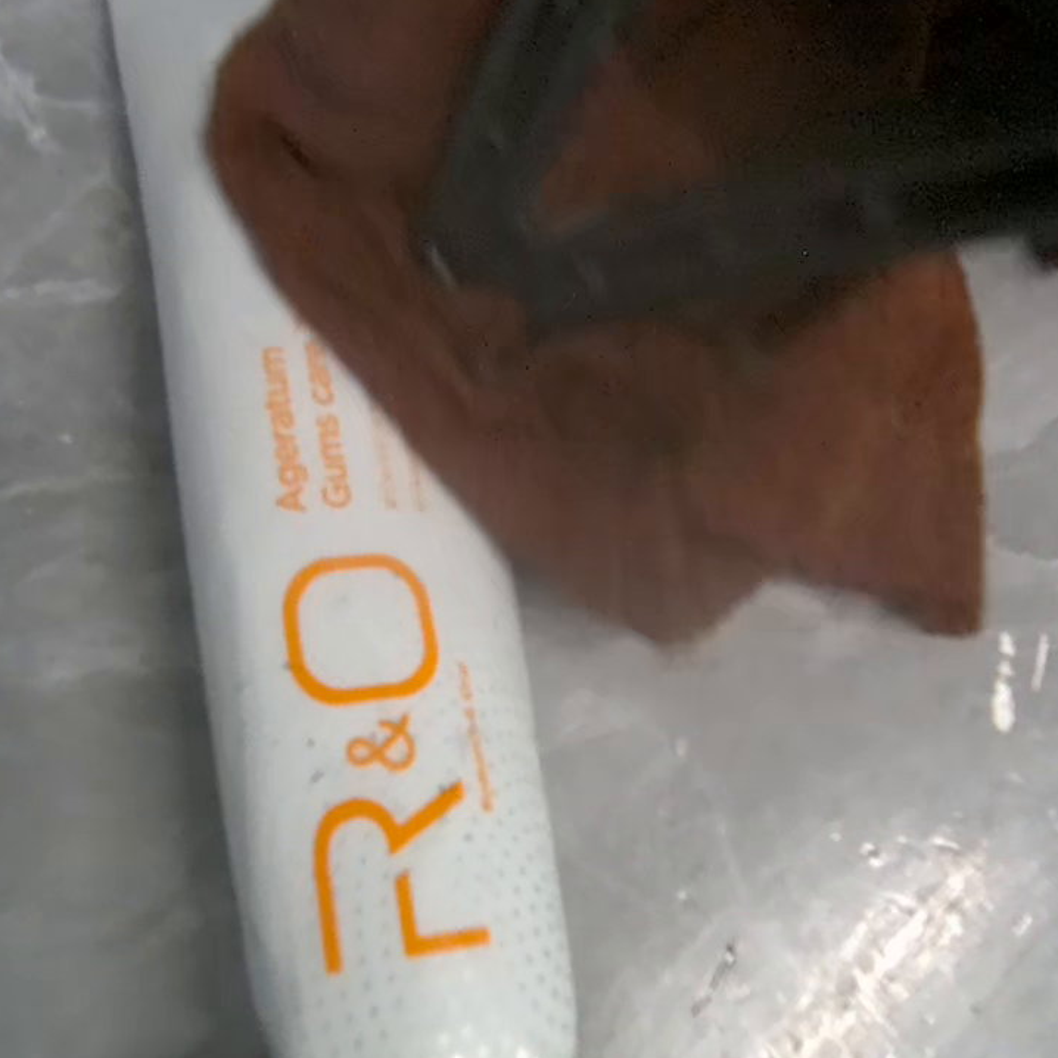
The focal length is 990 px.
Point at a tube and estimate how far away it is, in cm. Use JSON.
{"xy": [352, 590], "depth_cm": 10.2}
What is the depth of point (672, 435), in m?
0.12
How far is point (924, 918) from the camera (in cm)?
12.2
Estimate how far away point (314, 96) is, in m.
0.11
